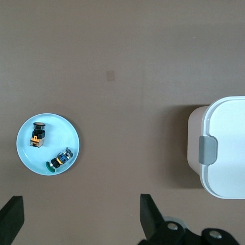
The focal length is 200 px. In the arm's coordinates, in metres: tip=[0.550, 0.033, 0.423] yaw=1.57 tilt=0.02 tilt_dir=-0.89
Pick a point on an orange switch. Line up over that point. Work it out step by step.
Orange switch: pixel (37, 136)
Where the gripper would land: (94, 131)
Gap right in the image ~ -0.160 m
Gap up in the image ~ -0.005 m
Image right, in the arm's axes = (cos(yaw), sin(yaw)) = (cos(1.57), sin(1.57)) = (0.001, 1.000)
Image up, in the arm's axes = (-sin(yaw), cos(yaw)) = (-1.000, 0.001)
Move = gap right * image right + gap up * image up = -0.160 * (0.001, 1.000) + (-0.005) * (-1.000, 0.001) = (0.005, -0.160) m
New position = tip + move = (0.550, 0.033) + (0.005, -0.160) = (0.555, -0.127) m
Distance to move = sqrt(0.005**2 + (-0.160)**2) = 0.160 m
Already lined up (within 0.02 m)? 0.160 >= 0.02, so no
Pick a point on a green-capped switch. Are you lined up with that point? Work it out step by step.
Green-capped switch: pixel (62, 159)
Where the gripper would land: (94, 131)
Gap right in the image ~ -0.093 m
Gap up in the image ~ -0.074 m
Image right, in the arm's axes = (cos(yaw), sin(yaw)) = (cos(1.57), sin(1.57)) = (0.001, 1.000)
Image up, in the arm's axes = (-sin(yaw), cos(yaw)) = (-1.000, 0.001)
Move = gap right * image right + gap up * image up = -0.093 * (0.001, 1.000) + (-0.074) * (-1.000, 0.001) = (0.074, -0.093) m
New position = tip + move = (0.550, 0.033) + (0.074, -0.093) = (0.624, -0.060) m
Distance to move = sqrt(0.074**2 + (-0.093)**2) = 0.119 m
Lined up (within 0.02 m)? 0.119 >= 0.02, so no
